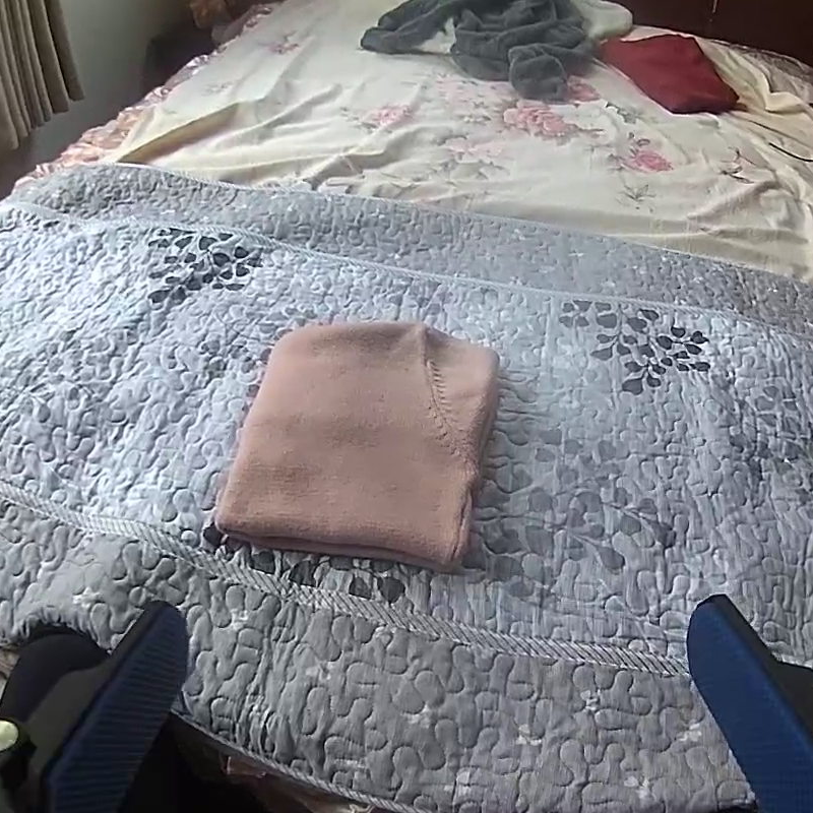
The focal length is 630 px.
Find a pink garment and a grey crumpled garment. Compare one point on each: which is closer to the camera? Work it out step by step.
Pink garment: pixel (362, 444), depth ≈ 55.4 cm
Grey crumpled garment: pixel (499, 22), depth ≈ 132.0 cm
Depths: 55.4 < 132.0
Closer: pink garment
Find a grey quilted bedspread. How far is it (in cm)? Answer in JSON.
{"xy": [692, 464], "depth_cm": 60.4}
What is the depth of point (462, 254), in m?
0.884
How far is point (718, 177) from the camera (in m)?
1.062
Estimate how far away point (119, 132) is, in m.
1.062
